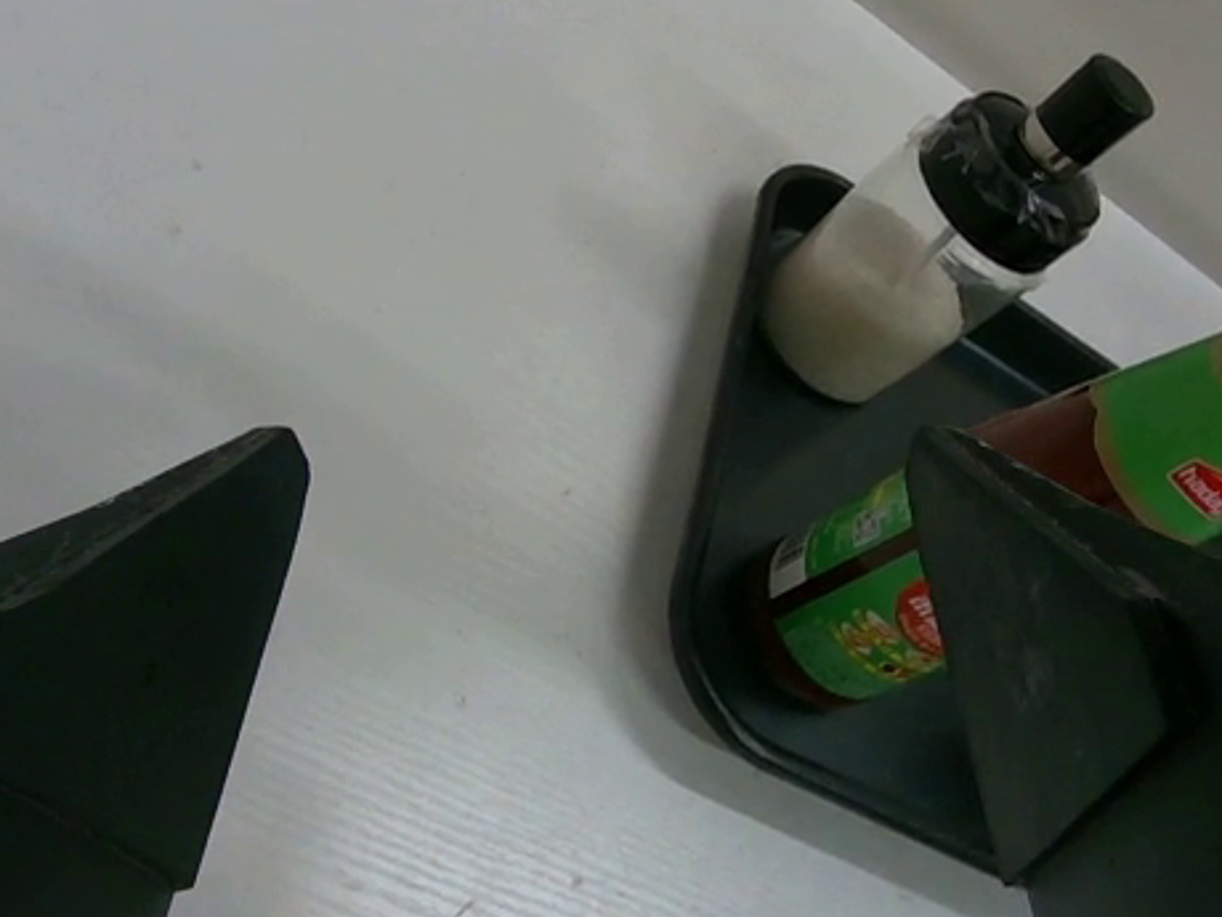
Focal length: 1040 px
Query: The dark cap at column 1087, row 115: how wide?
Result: 28 millimeters
